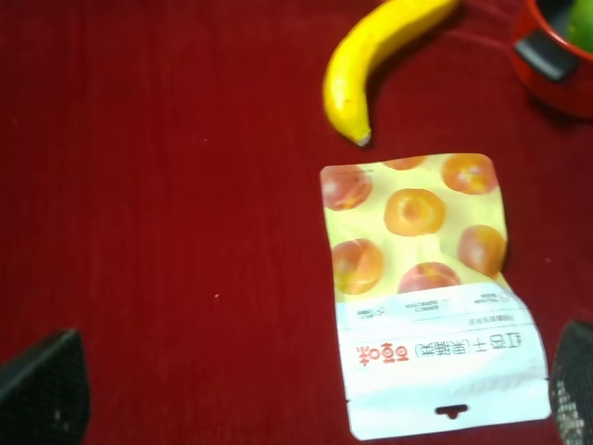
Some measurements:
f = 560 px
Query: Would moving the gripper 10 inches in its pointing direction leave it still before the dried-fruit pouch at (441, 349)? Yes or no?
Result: No
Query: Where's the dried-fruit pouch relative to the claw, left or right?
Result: right
